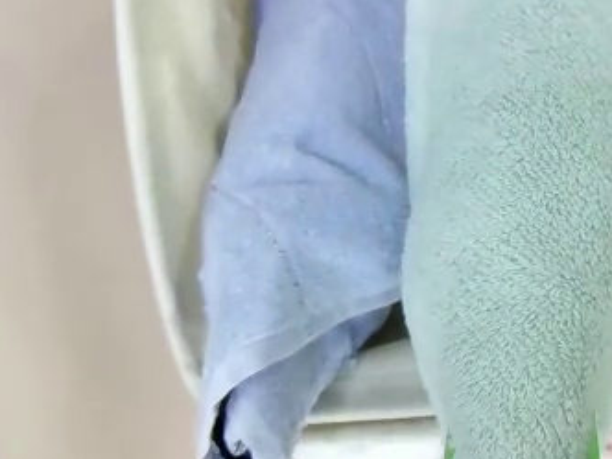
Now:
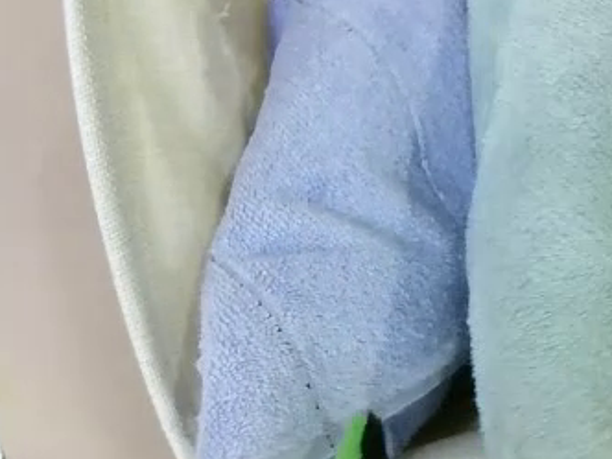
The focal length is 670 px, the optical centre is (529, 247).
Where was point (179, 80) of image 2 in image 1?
[192, 39]
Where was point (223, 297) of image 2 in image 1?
[228, 217]
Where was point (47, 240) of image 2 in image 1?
[25, 171]
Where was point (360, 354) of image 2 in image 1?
[335, 265]
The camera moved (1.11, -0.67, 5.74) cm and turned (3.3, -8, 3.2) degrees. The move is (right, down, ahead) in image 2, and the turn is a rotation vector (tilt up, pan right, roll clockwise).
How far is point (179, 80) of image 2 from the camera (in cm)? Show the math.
In image 1: (192, 39)
Lens distortion: too large to triangulate
Depth ≈ 18.8 cm
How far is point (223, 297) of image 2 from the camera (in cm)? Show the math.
In image 1: (228, 217)
Lens distortion: too large to triangulate
Depth ≈ 17.0 cm
